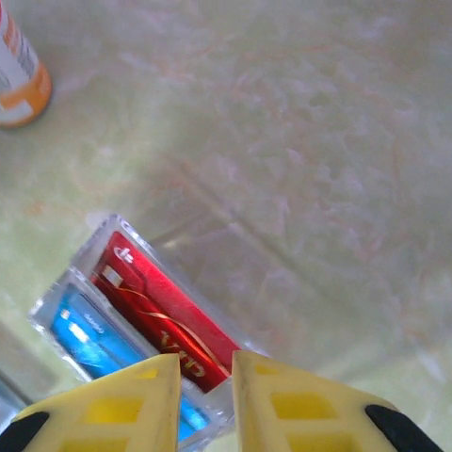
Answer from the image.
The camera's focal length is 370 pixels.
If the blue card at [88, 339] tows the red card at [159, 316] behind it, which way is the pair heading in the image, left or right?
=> left
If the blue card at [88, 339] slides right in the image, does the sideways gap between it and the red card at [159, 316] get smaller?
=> yes
